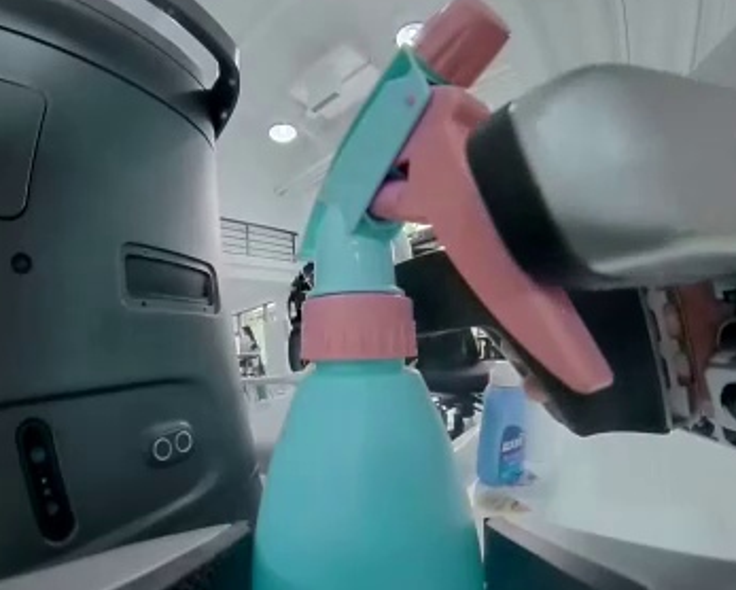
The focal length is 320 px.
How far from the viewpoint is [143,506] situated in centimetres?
19.6

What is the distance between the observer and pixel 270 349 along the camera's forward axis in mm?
4986

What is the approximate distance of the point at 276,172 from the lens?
254.31 inches

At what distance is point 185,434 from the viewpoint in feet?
0.857

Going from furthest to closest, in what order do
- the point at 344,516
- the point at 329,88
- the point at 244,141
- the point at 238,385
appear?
the point at 244,141 > the point at 329,88 > the point at 238,385 > the point at 344,516

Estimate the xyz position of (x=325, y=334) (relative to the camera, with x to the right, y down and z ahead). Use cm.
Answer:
(-1.0, 0.9, 7.7)

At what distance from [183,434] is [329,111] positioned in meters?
6.175

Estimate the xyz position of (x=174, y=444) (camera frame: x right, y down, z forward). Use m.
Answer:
(-0.181, 0.132, 0.247)

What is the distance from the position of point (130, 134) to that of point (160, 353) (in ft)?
0.722

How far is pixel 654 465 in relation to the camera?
0.225 metres

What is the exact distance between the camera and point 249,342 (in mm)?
5142

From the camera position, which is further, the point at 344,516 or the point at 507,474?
the point at 507,474

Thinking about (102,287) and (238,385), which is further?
(238,385)

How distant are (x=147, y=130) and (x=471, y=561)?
16.65 inches

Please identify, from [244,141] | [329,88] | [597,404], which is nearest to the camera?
[597,404]

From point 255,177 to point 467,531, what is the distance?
6.769 m

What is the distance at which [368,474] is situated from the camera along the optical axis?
0.062 metres

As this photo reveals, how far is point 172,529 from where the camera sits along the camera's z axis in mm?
210

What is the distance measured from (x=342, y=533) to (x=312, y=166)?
265.55 inches

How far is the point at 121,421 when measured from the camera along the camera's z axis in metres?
0.208

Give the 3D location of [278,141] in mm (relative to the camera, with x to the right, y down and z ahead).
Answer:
(-1592, -2873, 5748)

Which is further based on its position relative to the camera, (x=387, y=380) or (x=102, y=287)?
(x=102, y=287)

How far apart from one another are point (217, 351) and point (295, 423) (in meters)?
0.304
